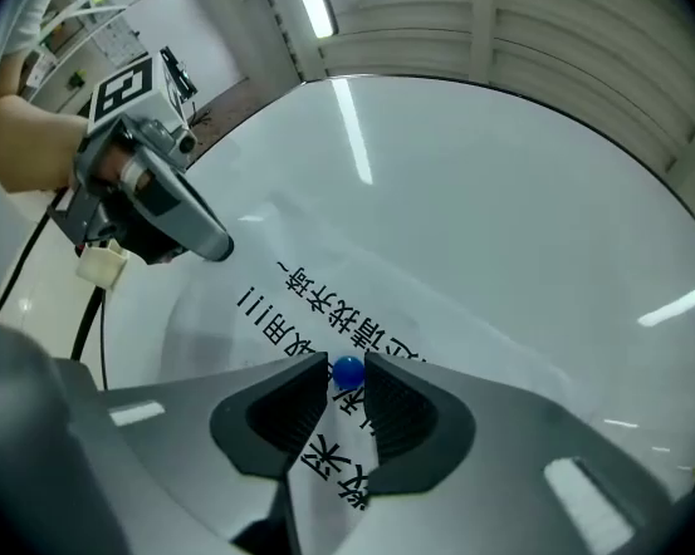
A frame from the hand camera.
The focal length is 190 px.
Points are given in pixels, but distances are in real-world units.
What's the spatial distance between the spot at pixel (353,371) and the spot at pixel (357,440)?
47 millimeters.
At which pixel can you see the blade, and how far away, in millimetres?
I can't spot any blade.
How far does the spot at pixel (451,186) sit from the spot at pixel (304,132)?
223 millimeters.
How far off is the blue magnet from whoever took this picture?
111 millimeters.
